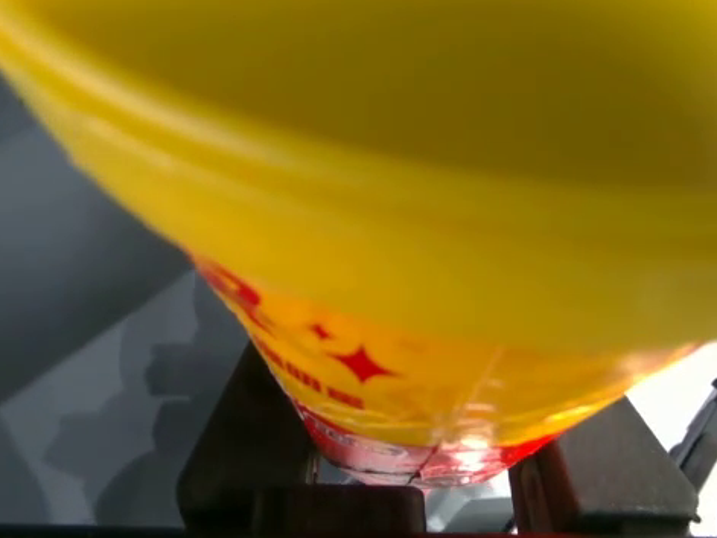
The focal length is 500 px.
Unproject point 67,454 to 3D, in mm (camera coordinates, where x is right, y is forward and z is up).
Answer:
(-124, 210, -79)

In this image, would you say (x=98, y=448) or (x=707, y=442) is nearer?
(x=98, y=448)

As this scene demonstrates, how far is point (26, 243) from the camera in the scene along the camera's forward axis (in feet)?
0.852

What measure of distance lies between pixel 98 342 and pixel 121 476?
6.6 centimetres

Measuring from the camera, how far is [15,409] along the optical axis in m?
0.220

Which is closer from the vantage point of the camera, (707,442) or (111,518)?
(111,518)

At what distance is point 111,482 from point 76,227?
0.136 m

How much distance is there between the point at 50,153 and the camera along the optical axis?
290 mm

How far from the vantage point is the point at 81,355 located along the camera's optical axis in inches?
9.26

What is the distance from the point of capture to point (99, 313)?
0.245 m

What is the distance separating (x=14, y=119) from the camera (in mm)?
292

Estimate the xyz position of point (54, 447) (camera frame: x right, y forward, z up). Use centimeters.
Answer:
(-13.0, 21.2, -7.7)

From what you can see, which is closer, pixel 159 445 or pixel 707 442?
pixel 159 445

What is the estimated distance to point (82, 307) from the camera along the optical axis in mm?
246

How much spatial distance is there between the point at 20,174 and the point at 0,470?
0.528 ft

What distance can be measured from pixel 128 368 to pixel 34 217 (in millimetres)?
105

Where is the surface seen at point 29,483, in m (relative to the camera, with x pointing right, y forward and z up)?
(-0.135, 0.203, -0.089)

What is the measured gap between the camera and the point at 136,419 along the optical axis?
0.724ft

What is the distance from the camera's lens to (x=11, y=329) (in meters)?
0.235

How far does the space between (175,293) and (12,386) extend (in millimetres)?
81

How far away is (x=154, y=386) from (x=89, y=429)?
31mm
